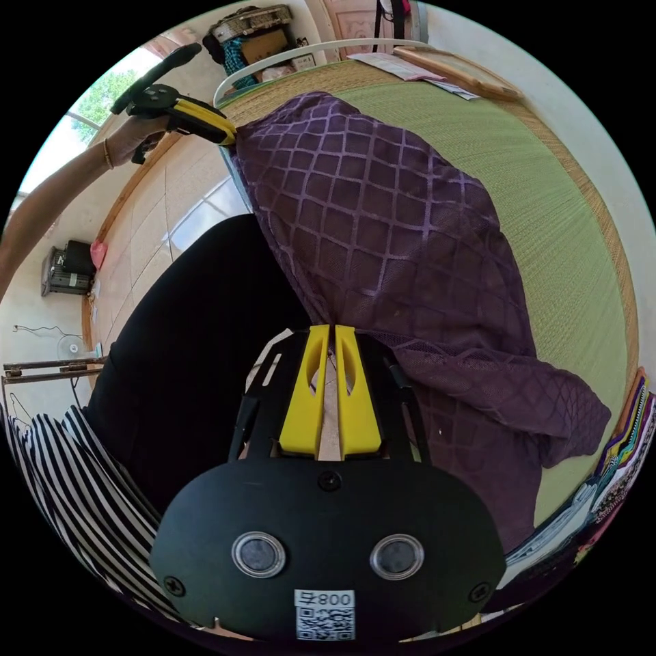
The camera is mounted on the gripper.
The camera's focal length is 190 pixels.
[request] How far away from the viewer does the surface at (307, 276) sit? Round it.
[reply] 19 centimeters
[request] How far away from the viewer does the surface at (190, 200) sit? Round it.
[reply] 93 centimeters
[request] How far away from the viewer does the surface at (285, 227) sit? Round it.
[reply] 19 centimeters
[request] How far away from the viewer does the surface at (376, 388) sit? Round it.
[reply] 8 centimeters
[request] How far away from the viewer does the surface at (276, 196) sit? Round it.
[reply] 19 centimeters
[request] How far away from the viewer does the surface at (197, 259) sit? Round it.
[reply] 17 centimeters
